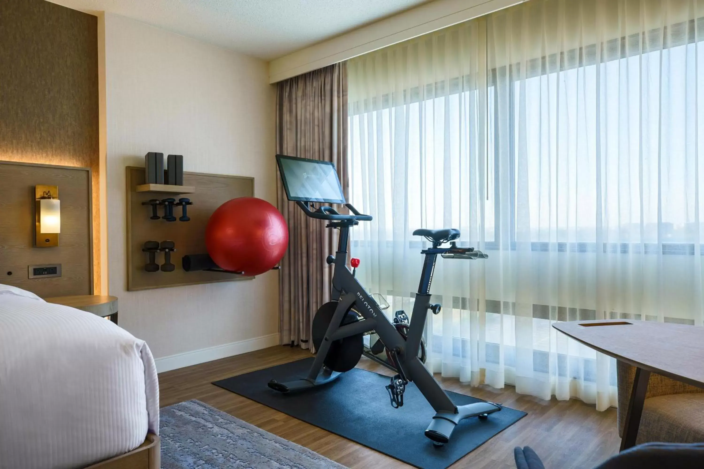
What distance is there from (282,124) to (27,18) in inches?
79.7

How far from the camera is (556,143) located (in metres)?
2.95

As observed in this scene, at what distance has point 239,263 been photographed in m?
3.38

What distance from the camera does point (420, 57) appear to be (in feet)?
11.7

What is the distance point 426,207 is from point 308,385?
4.97 ft

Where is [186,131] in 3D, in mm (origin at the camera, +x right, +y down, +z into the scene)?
(-1338, -836, 3869)

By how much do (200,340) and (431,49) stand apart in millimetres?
2938

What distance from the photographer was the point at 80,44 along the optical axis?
133 inches

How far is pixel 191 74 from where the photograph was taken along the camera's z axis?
3.91 meters

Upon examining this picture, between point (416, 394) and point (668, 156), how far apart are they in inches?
78.6

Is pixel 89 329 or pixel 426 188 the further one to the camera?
pixel 426 188

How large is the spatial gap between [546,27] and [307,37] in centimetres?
187

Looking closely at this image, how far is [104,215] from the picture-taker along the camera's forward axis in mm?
3424

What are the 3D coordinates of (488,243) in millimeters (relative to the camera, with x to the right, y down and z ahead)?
(925, 60, 3238)

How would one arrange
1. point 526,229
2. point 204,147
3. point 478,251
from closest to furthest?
point 478,251 < point 526,229 < point 204,147

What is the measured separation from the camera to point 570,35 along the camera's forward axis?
292 cm

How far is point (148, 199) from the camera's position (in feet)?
11.8

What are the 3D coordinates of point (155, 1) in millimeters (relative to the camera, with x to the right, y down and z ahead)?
(-1344, -1591, 3266)

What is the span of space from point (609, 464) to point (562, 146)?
2663 millimetres

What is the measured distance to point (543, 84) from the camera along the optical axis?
9.88 feet

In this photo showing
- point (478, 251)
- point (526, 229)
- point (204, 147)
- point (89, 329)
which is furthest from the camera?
point (204, 147)

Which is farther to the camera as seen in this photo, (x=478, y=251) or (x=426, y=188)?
(x=426, y=188)

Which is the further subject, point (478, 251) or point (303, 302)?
point (303, 302)
